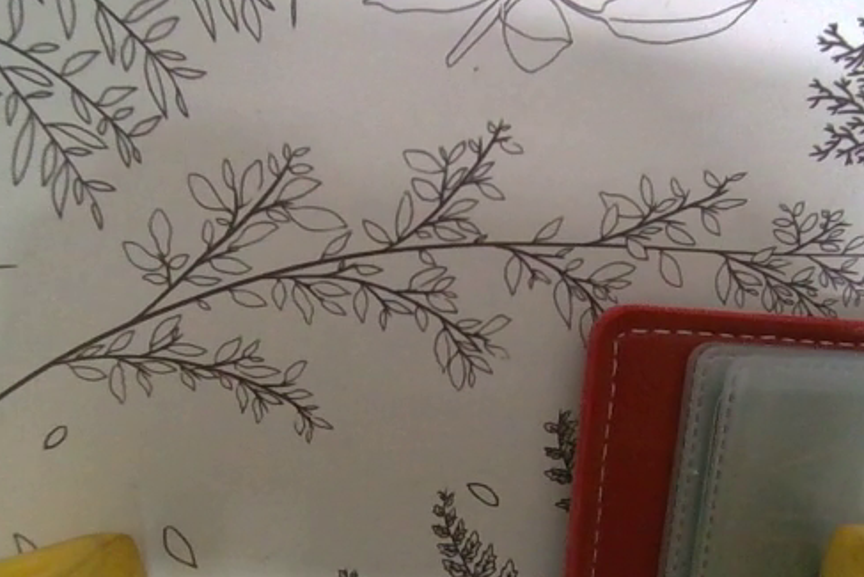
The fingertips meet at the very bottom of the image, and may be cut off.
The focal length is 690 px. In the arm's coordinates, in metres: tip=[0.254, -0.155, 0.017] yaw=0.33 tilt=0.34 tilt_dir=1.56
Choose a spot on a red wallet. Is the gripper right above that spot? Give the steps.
Red wallet: at (641, 347)
Where the gripper would land: (481, 543)
Gap right in the picture ≈ 0.022 m
Gap up in the picture ≈ 0.028 m
Picture right, in the arm's axes = (cos(yaw), sin(yaw)) = (cos(0.33), sin(0.33)) = (0.946, 0.324)
Picture up, in the arm's axes = (-sin(yaw), cos(yaw)) = (-0.324, 0.946)
Move = gap right × picture right + gap up × picture up = 0.022 × (0.946, 0.324) + 0.028 × (-0.324, 0.946) = (0.012, 0.034) m
New position = tip + move = (0.254, -0.155) + (0.012, 0.034) = (0.266, -0.121) m
Distance to move = √(0.012² + 0.034²) = 0.036 m
Lined up (within 0.02 m)? 0.036 ≥ 0.02, so no
